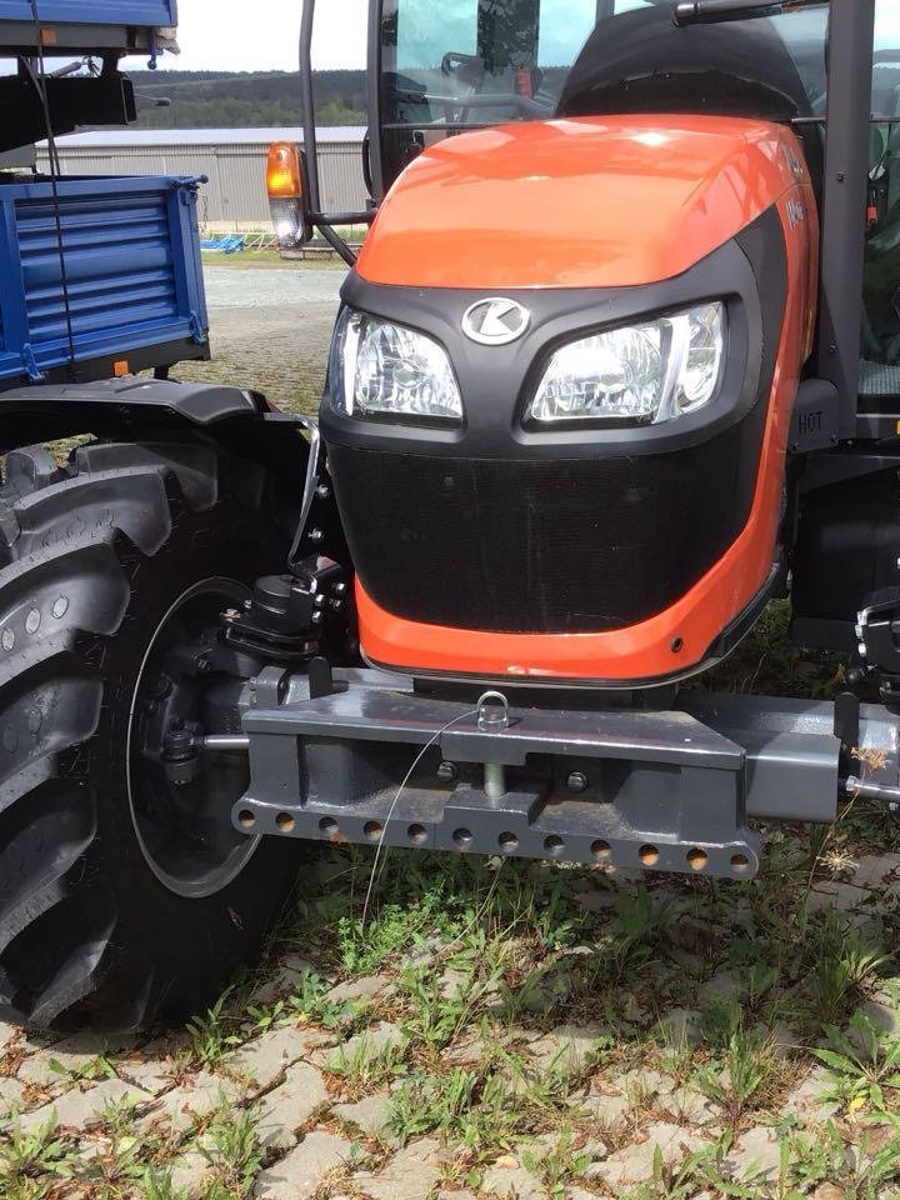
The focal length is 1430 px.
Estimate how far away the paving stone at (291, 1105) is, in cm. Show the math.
Opposite edges: (316, 1068), (261, 1141)
Real size ~ 17.4 cm
Size in pixels = sqrt((316 - 261)**2 + (1141 - 1068)**2) = 91 px
Distance from the camera = focal length * real size / size in pixels = 1430 * 17.4 / 91 = 273.4 cm
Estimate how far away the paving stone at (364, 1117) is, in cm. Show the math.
Opposite edges: (332, 1112), (388, 1112)
Real size ~ 10.6 cm
Size in pixels = 388 - 332 = 56 px
Distance from the camera = focal length * real size / size in pixels = 1430 * 10.6 / 56 = 270.7 cm
